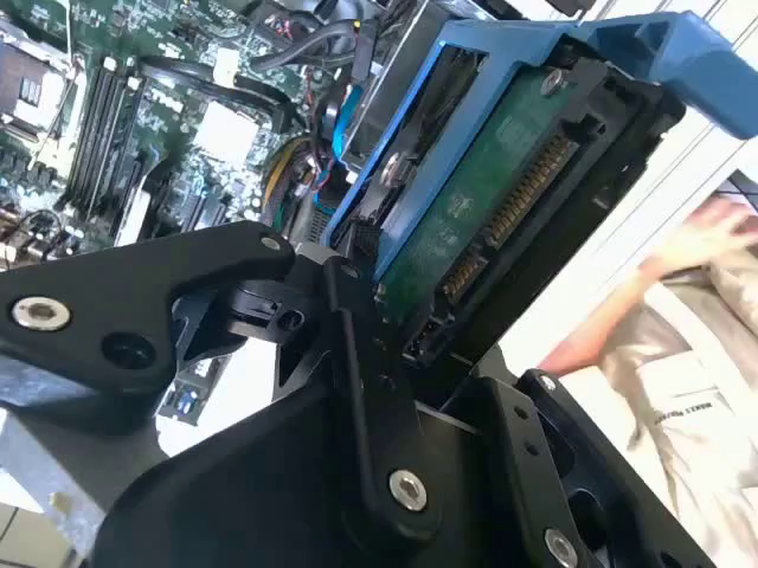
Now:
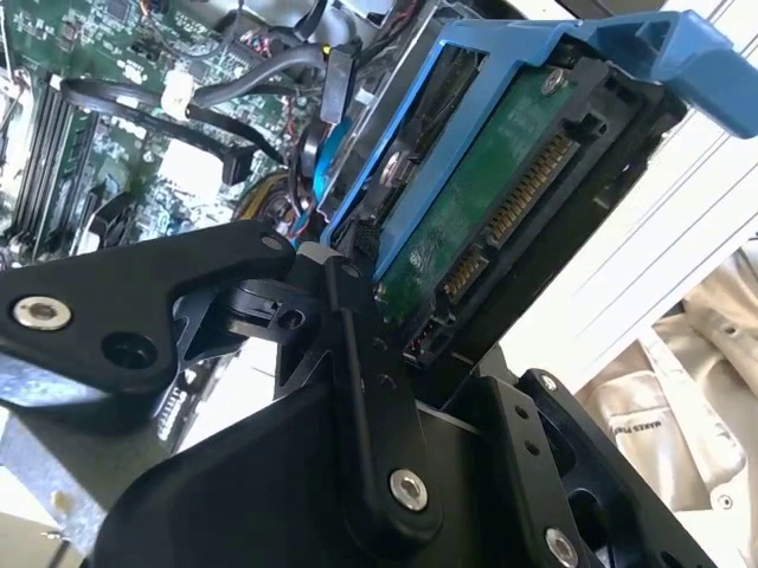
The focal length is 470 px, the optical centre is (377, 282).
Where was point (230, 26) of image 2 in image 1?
[255, 11]
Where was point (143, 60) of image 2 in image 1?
[181, 43]
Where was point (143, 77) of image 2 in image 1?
[181, 57]
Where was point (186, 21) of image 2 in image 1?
[218, 8]
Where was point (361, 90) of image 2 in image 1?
[372, 62]
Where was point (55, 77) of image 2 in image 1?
[108, 59]
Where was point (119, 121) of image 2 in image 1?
[159, 97]
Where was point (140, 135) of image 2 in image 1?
[177, 109]
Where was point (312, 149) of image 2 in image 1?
[332, 112]
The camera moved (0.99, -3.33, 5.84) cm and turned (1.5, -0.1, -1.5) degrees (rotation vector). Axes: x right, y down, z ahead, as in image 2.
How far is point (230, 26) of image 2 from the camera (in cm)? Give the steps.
Same point in image 1: (255, 11)
Lens distortion: small
With the camera's turn undone = (255, 11) rotated by (-1.5, 0.1, 1.5) degrees = (265, 24)
Disparity in x = 265 - 230 = 35 px
Pixels from centre = 265 - 377 = -112 px
Depth = (focal length * move right - pixels from centre * move ahead) / disparity = (470 * 0.99 - (-112) * 5.84) / 35 = (465.3 - (-654.08)) / 35 = 1119.38 / 35 = 32.0 cm
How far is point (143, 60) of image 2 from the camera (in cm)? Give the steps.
Same point in image 1: (181, 43)
Lens distortion: small
With the camera's turn undone = (181, 43) rotated by (-1.5, 0.1, 1.5) degrees = (191, 54)
Disparity in x = 191 - 143 = 48 px
Pixels from centre = 191 - 377 = -186 px
Depth = (focal length * move right - pixels from centre * move ahead) / disparity = (470 * 0.99 - (-186) * 5.84) / 48 = (465.3 - (-1086.24)) / 48 = 1551.54 / 48 = 32.3 cm
